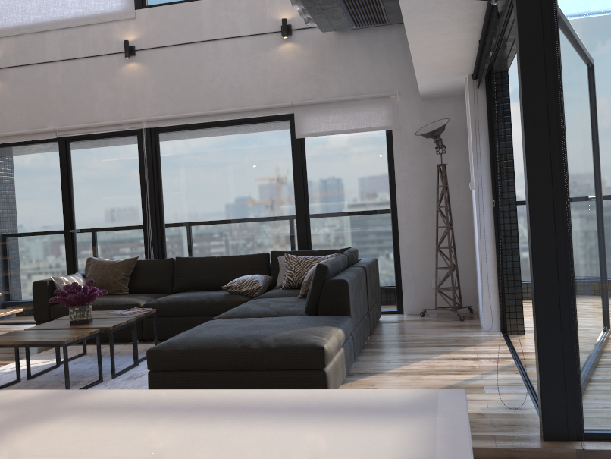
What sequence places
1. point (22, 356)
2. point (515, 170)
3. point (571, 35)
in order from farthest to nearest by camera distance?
point (515, 170) → point (22, 356) → point (571, 35)

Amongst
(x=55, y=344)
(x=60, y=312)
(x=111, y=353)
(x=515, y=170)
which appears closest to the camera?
(x=55, y=344)

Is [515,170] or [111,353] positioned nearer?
[111,353]

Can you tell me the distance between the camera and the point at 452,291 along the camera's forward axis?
6.10 metres

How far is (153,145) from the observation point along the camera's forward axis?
7075 mm

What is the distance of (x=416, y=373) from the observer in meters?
4.18

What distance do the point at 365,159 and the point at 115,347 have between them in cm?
295

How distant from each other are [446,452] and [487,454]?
219cm

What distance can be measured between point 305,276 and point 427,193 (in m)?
1.54

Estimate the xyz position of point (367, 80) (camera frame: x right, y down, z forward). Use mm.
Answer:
(600, -1454, 6548)

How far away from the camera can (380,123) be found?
21.4ft

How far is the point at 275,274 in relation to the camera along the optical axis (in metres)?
6.26

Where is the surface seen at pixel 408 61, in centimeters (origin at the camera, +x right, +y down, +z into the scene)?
(99, -161, 646)

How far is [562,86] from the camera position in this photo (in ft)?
9.39

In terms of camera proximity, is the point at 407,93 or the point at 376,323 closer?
the point at 376,323

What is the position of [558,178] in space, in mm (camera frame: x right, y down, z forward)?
(1055, -213, 2846)

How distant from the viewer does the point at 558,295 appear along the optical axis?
2.86m

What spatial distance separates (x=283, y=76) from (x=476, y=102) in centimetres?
212

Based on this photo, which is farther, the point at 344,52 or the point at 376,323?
the point at 344,52

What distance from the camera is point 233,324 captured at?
13.5ft

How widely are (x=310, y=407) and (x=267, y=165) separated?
588 centimetres

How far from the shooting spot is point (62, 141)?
7.29 m

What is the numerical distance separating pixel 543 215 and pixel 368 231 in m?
3.84
